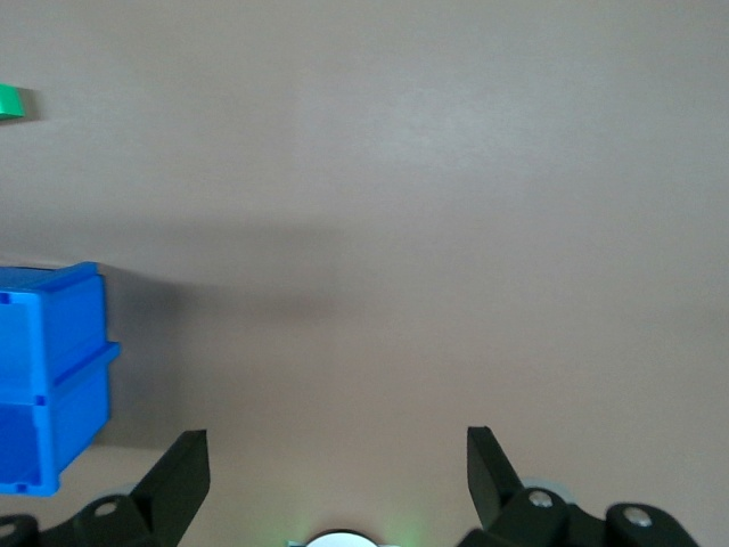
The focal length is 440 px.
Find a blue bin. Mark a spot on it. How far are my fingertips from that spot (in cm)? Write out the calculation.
Where the fingertips would meet: at (338, 435), depth ≈ 16.4 cm
Blue bin: at (57, 352), depth ≈ 50.3 cm
Ahead = object depth − fingertip depth = 50.3 − 16.4 = 33.9 cm
Right of the fingertips ≈ -34.7 cm
Down from the fingertips ≈ 3.0 cm
Total distance = √(ahead² + right² + down²) = √(33.9² + (-34.7)² + 3.0²) = 48.6 cm
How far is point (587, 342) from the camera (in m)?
0.620
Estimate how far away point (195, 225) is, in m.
0.587
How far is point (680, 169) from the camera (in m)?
0.561
